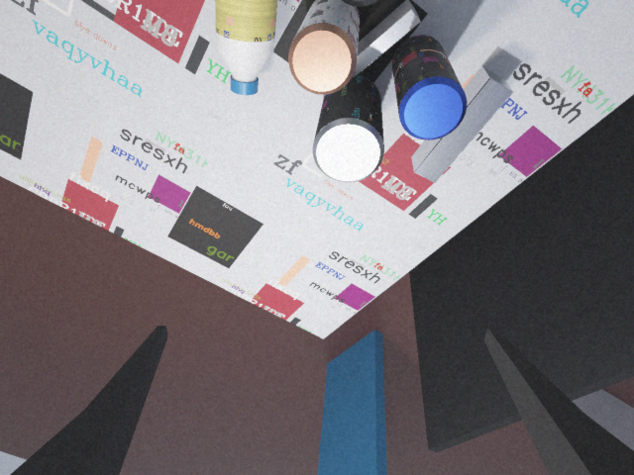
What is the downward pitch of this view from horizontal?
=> about 50°
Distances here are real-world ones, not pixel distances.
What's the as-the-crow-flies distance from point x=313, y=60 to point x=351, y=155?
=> about 9.3cm
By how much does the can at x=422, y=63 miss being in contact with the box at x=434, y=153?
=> about 3.4cm
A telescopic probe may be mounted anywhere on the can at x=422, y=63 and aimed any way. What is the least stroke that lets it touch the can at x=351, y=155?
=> about 2.2cm
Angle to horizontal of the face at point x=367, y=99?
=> about 90°
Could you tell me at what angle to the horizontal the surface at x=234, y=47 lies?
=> about 9°
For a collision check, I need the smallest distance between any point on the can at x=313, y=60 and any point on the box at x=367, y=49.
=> about 0.5cm
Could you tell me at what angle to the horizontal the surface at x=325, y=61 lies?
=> about 0°
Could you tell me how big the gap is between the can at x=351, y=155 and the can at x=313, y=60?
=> about 2.8cm
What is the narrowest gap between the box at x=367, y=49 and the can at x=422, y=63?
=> about 1.4cm
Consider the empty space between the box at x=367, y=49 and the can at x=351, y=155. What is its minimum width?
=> about 1.0cm
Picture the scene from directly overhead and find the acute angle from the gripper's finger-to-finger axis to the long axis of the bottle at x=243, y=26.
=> about 84°
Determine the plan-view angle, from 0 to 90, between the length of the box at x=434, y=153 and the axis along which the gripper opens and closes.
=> about 65°
